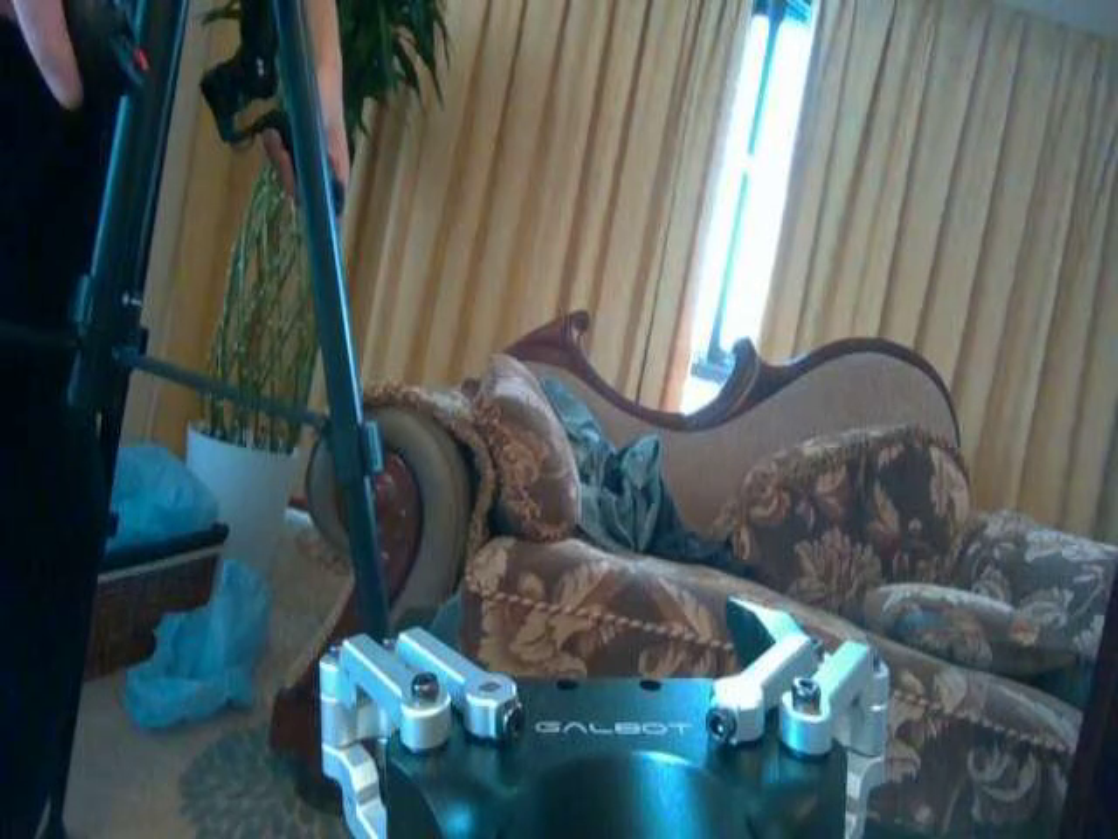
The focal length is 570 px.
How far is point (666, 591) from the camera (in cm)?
105.2
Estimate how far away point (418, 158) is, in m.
2.477
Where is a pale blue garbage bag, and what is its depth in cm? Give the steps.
Position in the image: (196, 673)
Edges: (155, 637), (258, 657)
Span in the image = sqrt((258 - 155)^2 + (657 - 637)^2) = 105 px
Physical span: about 23.4 cm
Distance from the camera = focal length * physical span / span in the image = 570 * 23.4 / 105 = 127.0 cm
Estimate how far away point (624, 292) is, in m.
2.449
